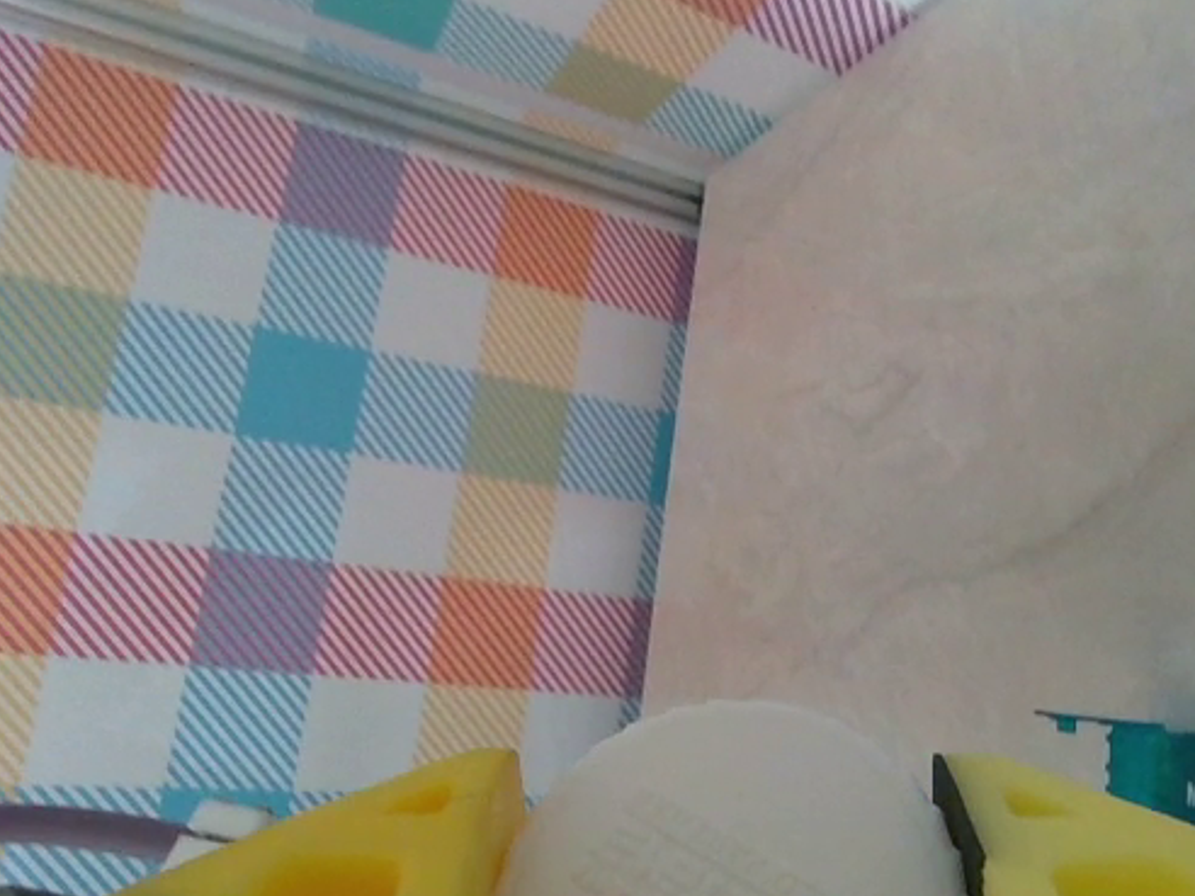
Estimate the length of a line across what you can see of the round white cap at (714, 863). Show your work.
Actual size ≈ 3.8 cm
Edges: (511, 863), (958, 863)
Size in the image = 958 - 511 = 447 px
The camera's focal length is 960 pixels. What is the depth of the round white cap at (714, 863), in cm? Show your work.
Depth = focal length × actual size / size in the image = 960 × 3.8 / 447 = 8.2 cm
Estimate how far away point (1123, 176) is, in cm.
42.7
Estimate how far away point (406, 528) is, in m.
0.781
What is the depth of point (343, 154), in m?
0.787
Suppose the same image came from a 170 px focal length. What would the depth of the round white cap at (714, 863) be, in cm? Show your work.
Depth = focal length × actual size / size in the image = 170 × 3.8 / 447 = 1.4 cm
